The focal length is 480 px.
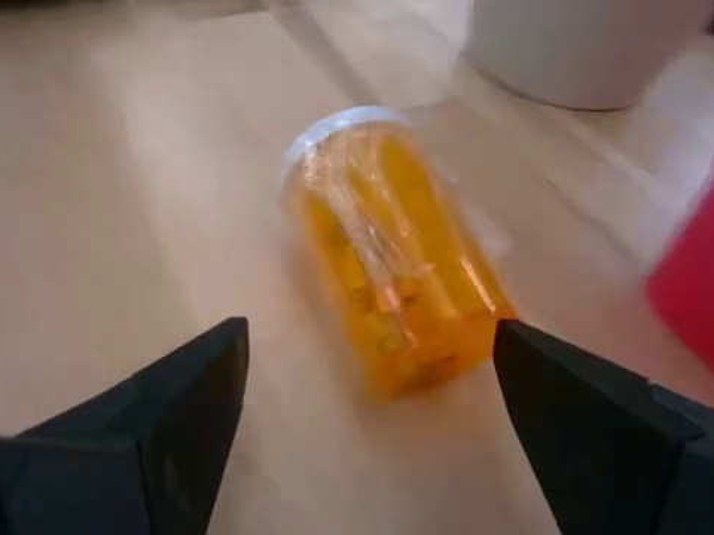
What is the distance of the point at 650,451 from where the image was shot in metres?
0.06

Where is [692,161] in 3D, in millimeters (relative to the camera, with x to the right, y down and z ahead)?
(150, -48, 222)

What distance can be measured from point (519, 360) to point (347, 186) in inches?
2.52

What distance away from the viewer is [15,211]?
15.3 cm

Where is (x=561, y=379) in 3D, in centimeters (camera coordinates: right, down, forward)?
(3.4, 1.9, 8.2)

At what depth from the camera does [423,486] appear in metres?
0.12

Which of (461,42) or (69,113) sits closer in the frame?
(69,113)

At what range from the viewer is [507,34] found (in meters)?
0.22

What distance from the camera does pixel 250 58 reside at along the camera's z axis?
0.753ft

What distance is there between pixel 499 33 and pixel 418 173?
13.2 cm

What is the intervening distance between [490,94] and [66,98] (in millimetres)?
192

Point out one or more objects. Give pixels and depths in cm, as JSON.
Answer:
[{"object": "desk", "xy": [48, 223], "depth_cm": 15.2}, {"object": "orange bottle", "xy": [396, 256], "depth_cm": 12.0}]

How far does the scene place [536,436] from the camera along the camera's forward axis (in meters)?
0.09

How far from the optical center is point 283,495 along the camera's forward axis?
112 millimetres

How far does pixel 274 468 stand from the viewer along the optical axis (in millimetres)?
115

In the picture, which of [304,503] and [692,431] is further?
[304,503]

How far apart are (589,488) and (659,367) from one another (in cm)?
9.3

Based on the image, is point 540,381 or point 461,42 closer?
point 540,381
